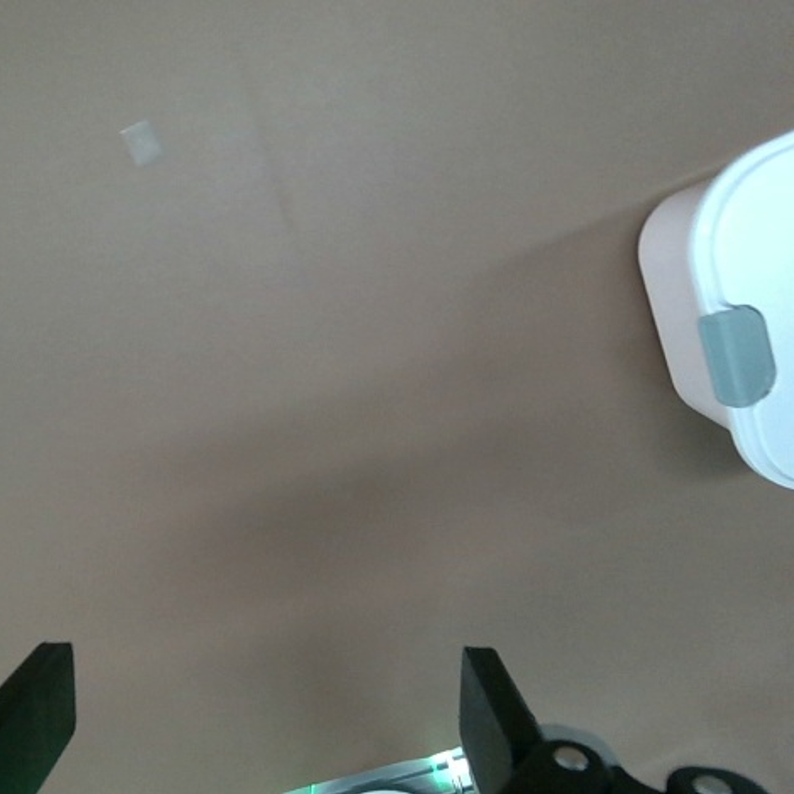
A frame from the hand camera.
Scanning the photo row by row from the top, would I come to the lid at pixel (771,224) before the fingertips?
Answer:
yes
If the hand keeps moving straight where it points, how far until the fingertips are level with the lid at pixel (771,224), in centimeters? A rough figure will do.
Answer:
25 cm
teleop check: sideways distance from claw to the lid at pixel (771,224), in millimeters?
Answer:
right by 292 mm
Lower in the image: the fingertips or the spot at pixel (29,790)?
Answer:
the spot at pixel (29,790)
